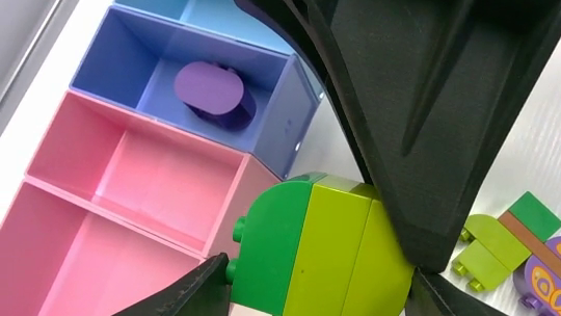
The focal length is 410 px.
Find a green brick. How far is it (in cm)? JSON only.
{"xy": [527, 208], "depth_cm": 27.2}
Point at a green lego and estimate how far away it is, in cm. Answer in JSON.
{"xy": [268, 232], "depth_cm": 13.1}
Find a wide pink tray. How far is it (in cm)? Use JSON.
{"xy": [128, 200], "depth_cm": 35.9}
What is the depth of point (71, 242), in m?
0.359
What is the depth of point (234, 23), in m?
0.374
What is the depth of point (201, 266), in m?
0.136
